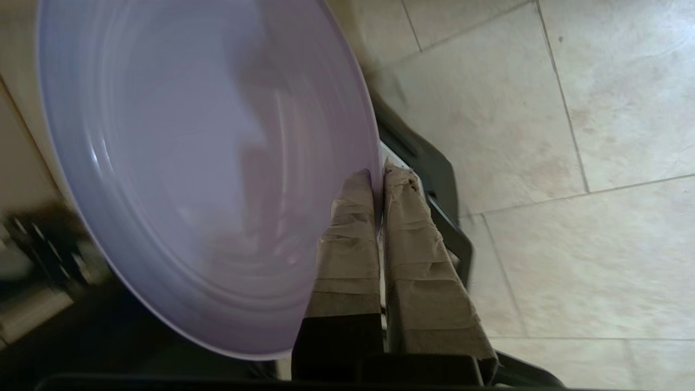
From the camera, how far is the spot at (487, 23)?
around 544 millimeters

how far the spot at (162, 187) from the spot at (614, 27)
around 599 millimeters

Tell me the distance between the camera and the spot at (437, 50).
around 593 millimeters

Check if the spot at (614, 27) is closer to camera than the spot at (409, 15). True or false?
true

